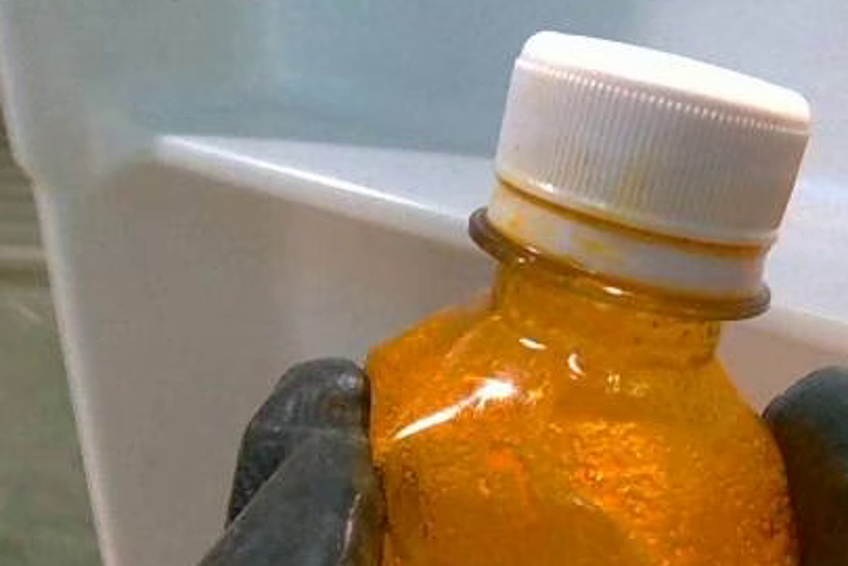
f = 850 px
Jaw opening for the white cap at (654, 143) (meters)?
about 0.026 meters
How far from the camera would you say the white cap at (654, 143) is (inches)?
about 2.8 inches
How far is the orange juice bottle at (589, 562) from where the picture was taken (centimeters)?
about 7.7 centimeters
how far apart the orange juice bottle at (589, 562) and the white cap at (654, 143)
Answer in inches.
about 1.5 inches
